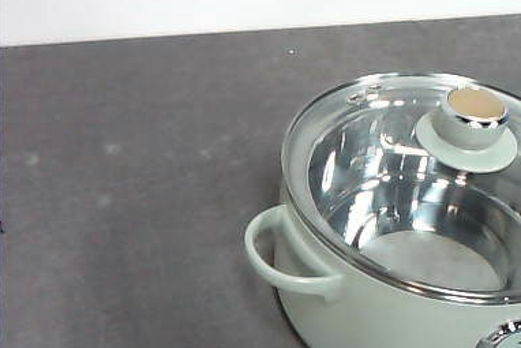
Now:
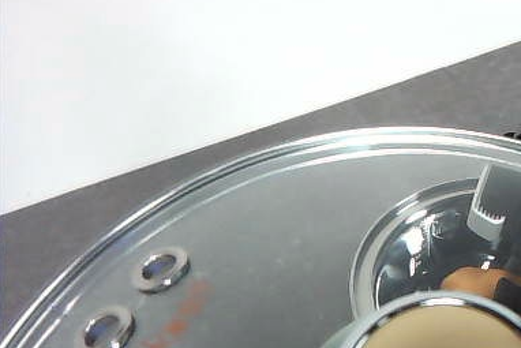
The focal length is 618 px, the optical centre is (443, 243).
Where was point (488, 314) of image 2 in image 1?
moved
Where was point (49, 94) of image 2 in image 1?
out of view
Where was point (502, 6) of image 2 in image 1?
out of view
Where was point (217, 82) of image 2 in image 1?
out of view
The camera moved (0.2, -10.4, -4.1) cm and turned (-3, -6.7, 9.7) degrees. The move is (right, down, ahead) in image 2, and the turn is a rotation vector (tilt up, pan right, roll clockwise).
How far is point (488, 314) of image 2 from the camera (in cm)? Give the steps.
Match in image 1: it moved, so can't triangulate
Depth ≈ 12.1 cm
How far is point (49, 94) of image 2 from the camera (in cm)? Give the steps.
Match in image 1: out of view, so can't triangulate
Depth ≈ 66.2 cm
